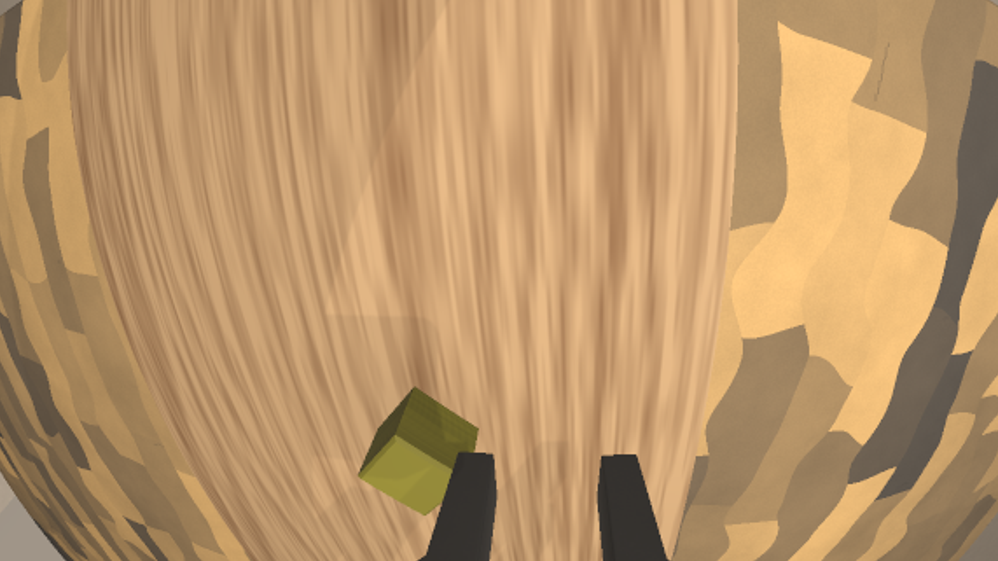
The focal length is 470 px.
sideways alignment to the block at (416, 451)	left by 3.9cm
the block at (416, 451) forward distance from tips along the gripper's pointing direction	0.9cm
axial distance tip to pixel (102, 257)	3.4cm
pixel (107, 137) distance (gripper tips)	19.7cm
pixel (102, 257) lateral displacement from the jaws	left by 18.7cm
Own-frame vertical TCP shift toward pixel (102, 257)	up
